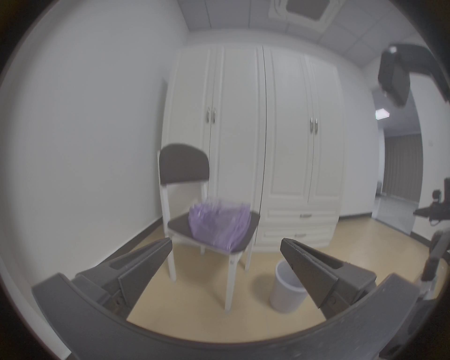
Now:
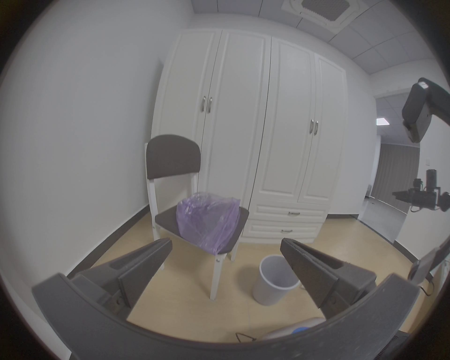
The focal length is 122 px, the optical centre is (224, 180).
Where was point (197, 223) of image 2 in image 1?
[209, 224]
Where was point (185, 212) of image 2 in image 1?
[197, 216]
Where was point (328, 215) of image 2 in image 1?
[341, 216]
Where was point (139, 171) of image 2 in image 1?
[149, 184]
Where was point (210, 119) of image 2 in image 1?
[215, 130]
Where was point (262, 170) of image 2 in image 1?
[269, 174]
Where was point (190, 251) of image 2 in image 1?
[202, 261]
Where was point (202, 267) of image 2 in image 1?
[215, 277]
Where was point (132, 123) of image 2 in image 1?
[142, 138]
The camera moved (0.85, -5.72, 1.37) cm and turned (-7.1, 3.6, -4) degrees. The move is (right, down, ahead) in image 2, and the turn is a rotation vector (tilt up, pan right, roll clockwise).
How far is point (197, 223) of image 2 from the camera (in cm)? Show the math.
Match in image 1: (209, 224)
Lens distortion: small
Corrected for the turn = (209, 224) rotated by (7.1, -3.6, 4) degrees = (199, 207)
Shift in y = 207 - 223 = -16 px
Pixels from centre = 207 - 180 = 27 px
Depth = (focal length * move down - pixels from centre * move ahead) / shift = (122 * (-5.72) - 27 * 1.37) / (-16) = (-697.84 - 36.99) / (-16) = -734.83 / (-16) = 45.9 cm
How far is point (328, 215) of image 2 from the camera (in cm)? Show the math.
Match in image 1: (341, 216)
Lens distortion: too large to triangulate
Estimated depth: about 155.4 cm
